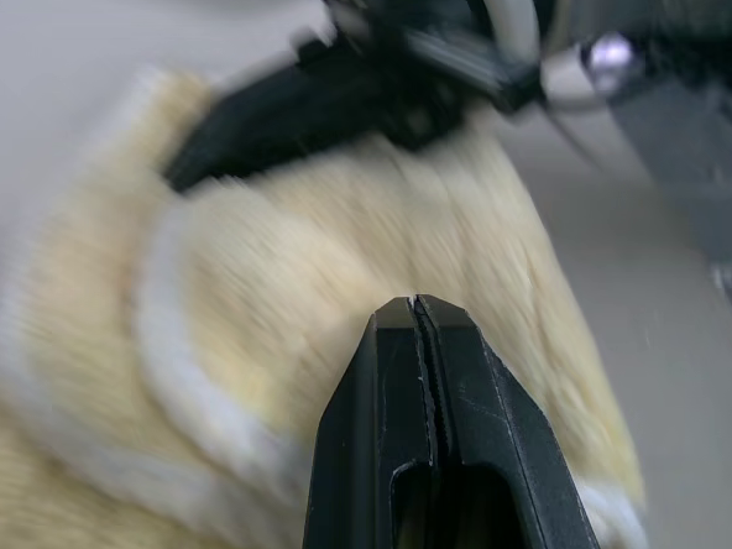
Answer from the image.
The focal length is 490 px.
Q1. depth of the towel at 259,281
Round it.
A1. About 9 centimetres.

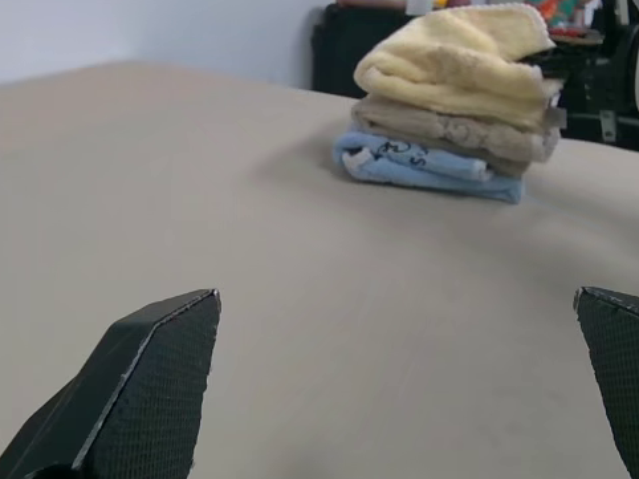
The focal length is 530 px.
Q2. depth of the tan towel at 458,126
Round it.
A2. About 42 centimetres.

